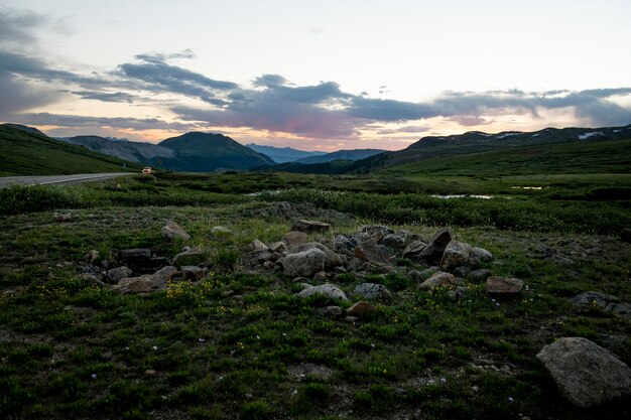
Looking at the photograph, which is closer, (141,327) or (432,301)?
(141,327)

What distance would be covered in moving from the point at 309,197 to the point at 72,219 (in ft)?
80.5

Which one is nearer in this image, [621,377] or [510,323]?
[621,377]

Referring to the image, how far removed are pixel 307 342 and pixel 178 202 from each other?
33375 millimetres

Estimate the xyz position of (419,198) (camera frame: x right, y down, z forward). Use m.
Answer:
(11.98, -1.27, 44.94)

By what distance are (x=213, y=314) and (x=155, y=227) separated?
512 inches

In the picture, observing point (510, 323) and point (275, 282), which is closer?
point (510, 323)

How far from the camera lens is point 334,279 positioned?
1612 centimetres

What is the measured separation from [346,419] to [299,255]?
9.15m

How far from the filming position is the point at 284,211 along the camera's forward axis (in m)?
33.2

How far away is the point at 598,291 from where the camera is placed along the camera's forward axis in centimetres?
1544

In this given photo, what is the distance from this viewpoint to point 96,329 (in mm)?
11102

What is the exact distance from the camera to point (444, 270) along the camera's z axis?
17.6 meters

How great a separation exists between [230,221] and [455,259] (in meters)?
16.5

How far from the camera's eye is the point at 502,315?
13.0m

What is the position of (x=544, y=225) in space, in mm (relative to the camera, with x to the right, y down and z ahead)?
(20884, 1377, 35625)

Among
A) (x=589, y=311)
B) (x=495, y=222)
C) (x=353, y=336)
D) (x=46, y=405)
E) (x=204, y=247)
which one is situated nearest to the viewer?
(x=46, y=405)

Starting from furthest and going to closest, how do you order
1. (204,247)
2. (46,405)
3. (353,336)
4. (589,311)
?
(204,247) > (589,311) > (353,336) > (46,405)

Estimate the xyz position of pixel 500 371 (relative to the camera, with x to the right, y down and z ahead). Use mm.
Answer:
(4643, 4049, 9820)

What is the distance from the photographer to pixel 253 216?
31172mm

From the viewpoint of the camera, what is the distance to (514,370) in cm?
988

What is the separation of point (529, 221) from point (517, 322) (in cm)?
2684

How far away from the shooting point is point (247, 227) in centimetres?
2578
